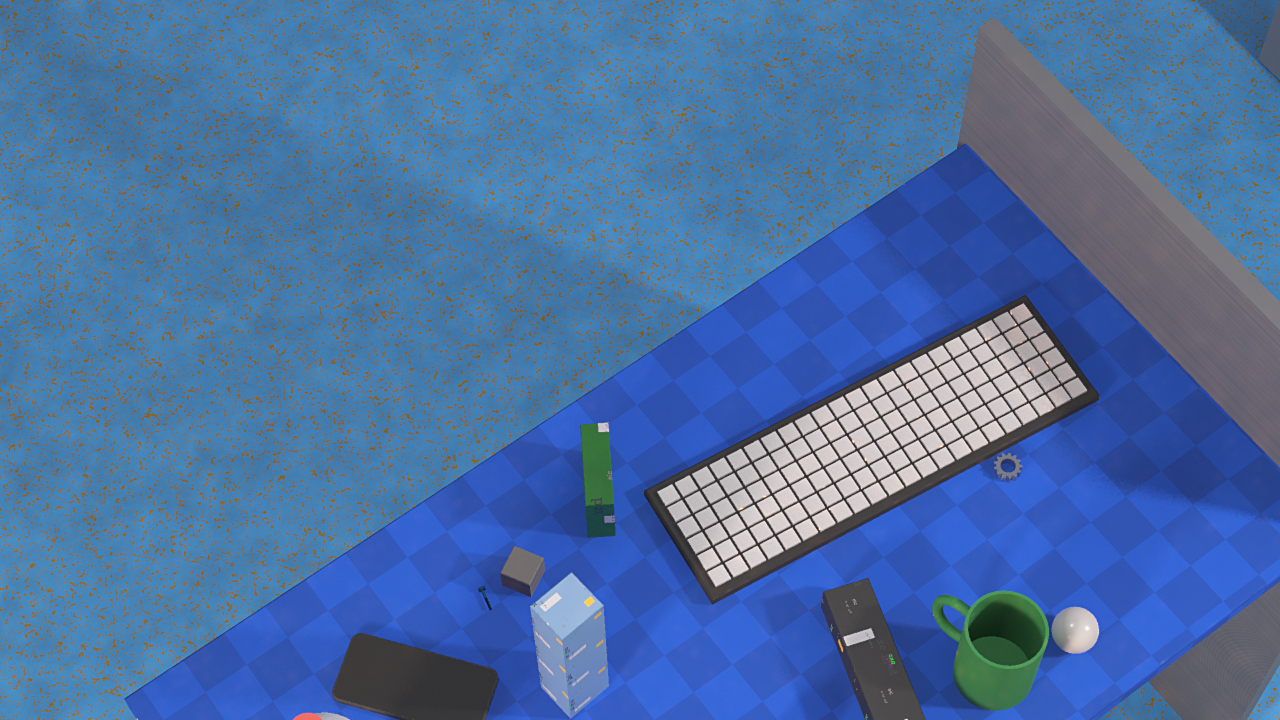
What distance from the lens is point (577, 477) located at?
2.367 metres

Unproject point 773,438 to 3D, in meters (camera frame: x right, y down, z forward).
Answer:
(0.128, 0.075, 2.365)

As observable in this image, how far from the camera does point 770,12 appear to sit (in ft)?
11.151

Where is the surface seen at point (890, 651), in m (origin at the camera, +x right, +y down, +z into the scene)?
(0.227, 0.265, 2.238)

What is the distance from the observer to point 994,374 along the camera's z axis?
239.5 centimetres

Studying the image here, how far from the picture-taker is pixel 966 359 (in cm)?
240.3

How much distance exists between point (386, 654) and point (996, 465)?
23.85 inches

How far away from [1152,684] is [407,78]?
1276 mm

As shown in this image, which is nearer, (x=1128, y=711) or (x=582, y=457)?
(x=582, y=457)

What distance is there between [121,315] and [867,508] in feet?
4.084

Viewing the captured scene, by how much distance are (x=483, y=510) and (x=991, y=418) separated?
0.496m

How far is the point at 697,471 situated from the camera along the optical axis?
2350 millimetres

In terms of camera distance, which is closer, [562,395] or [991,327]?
[991,327]

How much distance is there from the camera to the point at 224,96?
10.972ft

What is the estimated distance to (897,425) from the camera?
7.776 ft

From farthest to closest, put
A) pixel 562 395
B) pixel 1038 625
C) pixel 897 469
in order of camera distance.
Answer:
pixel 562 395 → pixel 897 469 → pixel 1038 625

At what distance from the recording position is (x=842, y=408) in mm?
2380
